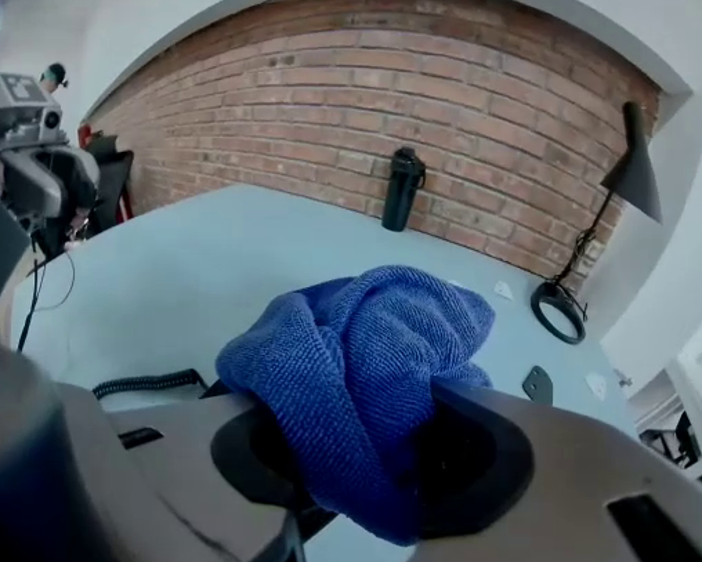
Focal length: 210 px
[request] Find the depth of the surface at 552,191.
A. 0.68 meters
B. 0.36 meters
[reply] B
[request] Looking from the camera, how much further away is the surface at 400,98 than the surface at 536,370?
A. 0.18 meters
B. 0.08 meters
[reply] A
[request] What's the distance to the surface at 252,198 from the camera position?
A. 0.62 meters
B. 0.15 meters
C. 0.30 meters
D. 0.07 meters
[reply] A
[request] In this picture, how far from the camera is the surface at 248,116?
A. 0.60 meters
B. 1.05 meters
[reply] A
